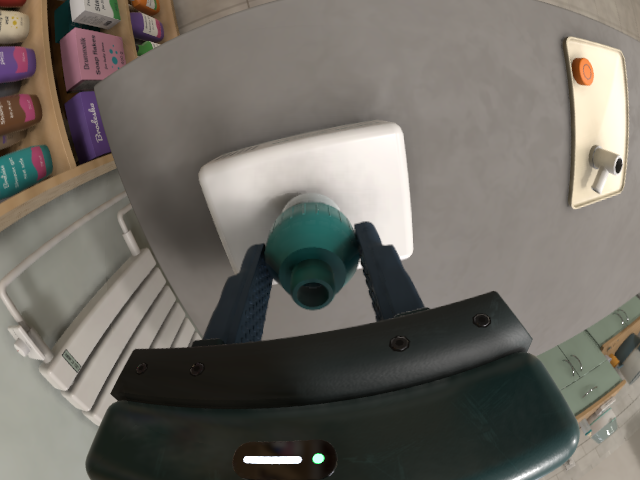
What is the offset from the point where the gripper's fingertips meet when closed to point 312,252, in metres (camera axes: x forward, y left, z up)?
(-0.030, -0.001, -0.001)

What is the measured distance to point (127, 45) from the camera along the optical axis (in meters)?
0.469

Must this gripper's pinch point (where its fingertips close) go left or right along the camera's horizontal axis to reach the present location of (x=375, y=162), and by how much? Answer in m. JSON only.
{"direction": "right", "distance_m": 0.042}

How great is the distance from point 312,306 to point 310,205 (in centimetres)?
5.3

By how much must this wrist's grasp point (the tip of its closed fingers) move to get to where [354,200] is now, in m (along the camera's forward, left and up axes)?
(0.036, -0.028, 0.032)

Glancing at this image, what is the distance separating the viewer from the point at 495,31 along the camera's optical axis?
170 mm

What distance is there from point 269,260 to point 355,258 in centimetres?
4.3

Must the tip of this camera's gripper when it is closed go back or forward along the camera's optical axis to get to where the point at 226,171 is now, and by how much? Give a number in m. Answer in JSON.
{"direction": "forward", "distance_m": 0.024}

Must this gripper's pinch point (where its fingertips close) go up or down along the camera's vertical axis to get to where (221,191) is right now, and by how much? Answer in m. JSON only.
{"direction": "up", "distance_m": 0.039}

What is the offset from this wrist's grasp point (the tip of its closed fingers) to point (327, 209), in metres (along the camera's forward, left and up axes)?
(-0.012, -0.008, 0.021)

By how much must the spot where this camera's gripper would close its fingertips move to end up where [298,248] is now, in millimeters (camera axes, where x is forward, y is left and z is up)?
(-31, 5, 1)

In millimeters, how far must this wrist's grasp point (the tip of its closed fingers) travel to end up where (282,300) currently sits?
168

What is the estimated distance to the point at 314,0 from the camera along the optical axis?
0.547 ft

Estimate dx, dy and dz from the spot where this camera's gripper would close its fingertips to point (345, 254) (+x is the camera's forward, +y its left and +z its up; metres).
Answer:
(-0.024, -0.016, -0.002)

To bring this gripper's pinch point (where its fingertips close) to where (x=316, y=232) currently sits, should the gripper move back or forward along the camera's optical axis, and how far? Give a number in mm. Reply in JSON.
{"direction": "back", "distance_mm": 27}

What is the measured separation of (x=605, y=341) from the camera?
1050 mm

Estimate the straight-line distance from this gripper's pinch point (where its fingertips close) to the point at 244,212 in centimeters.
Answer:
6.7

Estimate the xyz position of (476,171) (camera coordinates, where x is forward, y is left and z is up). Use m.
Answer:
(0.238, -0.157, 0.069)

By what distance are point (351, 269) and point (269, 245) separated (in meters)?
0.043

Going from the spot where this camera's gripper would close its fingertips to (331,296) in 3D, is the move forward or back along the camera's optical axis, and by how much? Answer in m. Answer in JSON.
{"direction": "back", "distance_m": 0.036}
